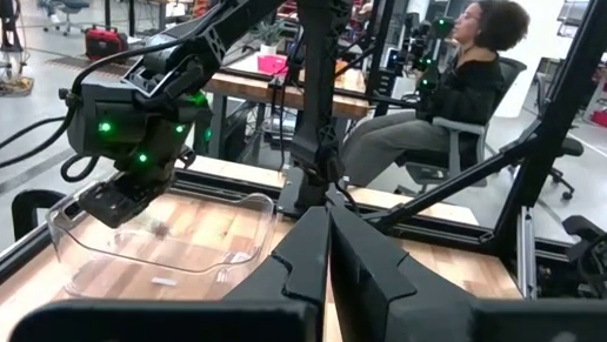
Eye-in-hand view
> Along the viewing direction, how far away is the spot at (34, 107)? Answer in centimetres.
Depth: 325.5 cm.
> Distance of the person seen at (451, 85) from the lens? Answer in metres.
Close to 1.802 m.
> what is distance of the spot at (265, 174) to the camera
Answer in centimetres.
85.1 cm.
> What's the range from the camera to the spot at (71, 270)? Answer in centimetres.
The camera is 46.4 cm from the spot at (71, 270).
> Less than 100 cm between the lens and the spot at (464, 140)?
no
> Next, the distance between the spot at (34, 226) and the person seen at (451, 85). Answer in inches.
67.9 in
